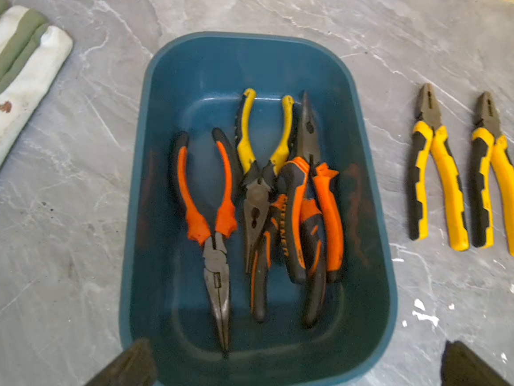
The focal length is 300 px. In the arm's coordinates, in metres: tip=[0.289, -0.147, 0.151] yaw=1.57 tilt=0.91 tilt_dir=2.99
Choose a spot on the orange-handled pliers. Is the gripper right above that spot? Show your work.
Orange-handled pliers: pixel (209, 239)
Spot straight below the gripper: (258, 343)
Error right in the picture: about -0.042 m
Error up in the picture: about 0.069 m
Picture right, in the arm's axes = (cos(yaw), sin(yaw)) = (cos(1.57), sin(1.57)) = (0.001, 1.000)
Picture up, in the arm's axes = (-sin(yaw), cos(yaw)) = (-1.000, 0.001)
Move = error right * picture right + error up * picture up = -0.042 * (0.001, 1.000) + 0.069 * (-1.000, 0.001) = (-0.069, -0.042) m
Goal = tip + move = (0.289, -0.147) + (-0.069, -0.042) = (0.220, -0.189) m
Length of the move = sqrt((-0.069)^2 + (-0.042)^2) = 0.081 m
Lined up (within 0.02 m)? 0.081 >= 0.02, so no
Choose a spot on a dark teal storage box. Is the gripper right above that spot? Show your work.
Dark teal storage box: pixel (283, 359)
Spot straight below the gripper: (258, 343)
Error right in the picture: about 0.019 m
Error up in the picture: about -0.010 m
Picture right, in the arm's axes = (cos(yaw), sin(yaw)) = (cos(1.57), sin(1.57)) = (0.001, 1.000)
Picture up, in the arm's axes = (-sin(yaw), cos(yaw)) = (-1.000, 0.001)
Move = error right * picture right + error up * picture up = 0.019 * (0.001, 1.000) + (-0.010) * (-1.000, 0.001) = (0.010, 0.019) m
Goal = tip + move = (0.289, -0.147) + (0.010, 0.019) = (0.299, -0.128) m
Length of the move = sqrt(0.010^2 + 0.019^2) = 0.021 m
Lined up (within 0.02 m)? 0.021 >= 0.02, so no
